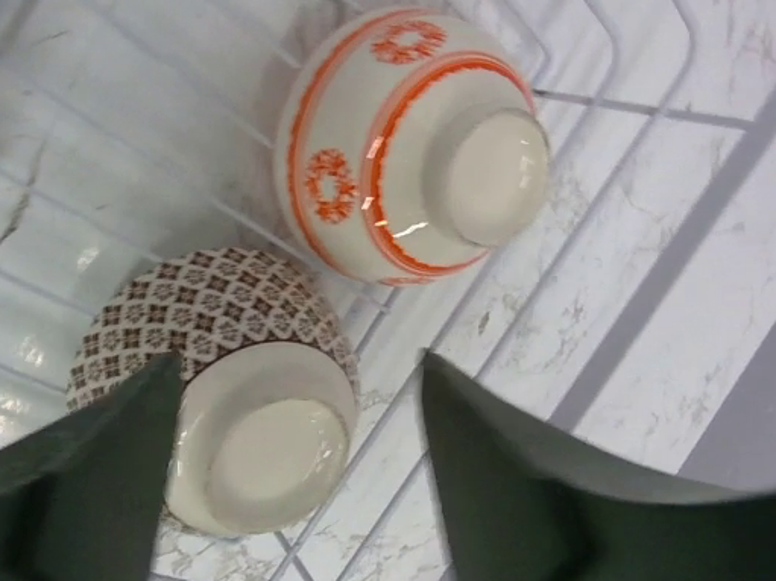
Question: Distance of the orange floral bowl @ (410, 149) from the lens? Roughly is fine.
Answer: Roughly 8 in

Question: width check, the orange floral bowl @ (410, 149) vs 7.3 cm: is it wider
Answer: Yes

